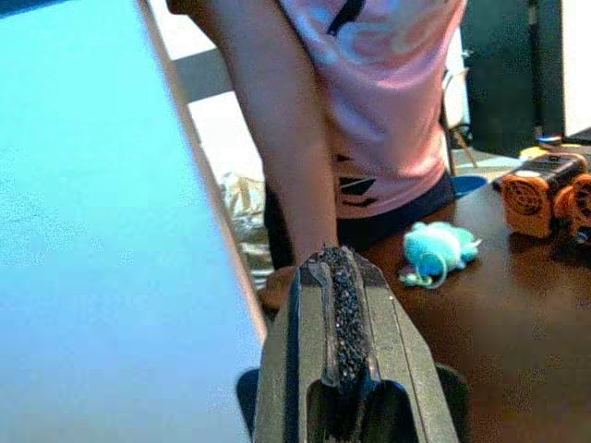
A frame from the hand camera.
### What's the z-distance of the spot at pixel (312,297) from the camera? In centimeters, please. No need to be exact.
8cm

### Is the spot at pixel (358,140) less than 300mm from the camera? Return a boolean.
false

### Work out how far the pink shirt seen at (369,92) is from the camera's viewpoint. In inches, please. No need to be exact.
18in

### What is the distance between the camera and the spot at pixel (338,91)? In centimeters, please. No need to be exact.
47cm

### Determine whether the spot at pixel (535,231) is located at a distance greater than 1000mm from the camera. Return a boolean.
false

